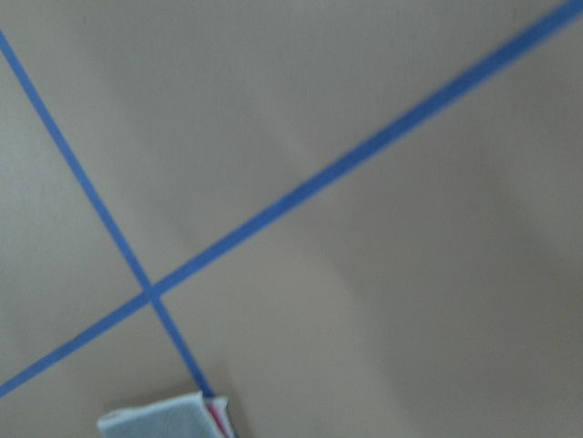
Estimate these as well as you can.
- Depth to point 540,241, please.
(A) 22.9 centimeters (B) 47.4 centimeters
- A
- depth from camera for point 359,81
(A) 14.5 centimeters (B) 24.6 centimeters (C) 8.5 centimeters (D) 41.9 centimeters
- B
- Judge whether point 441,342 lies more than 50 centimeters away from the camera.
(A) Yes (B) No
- B
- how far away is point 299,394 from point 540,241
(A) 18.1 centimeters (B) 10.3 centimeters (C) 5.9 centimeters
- A
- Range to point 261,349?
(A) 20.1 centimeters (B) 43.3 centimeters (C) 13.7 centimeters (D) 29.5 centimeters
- D
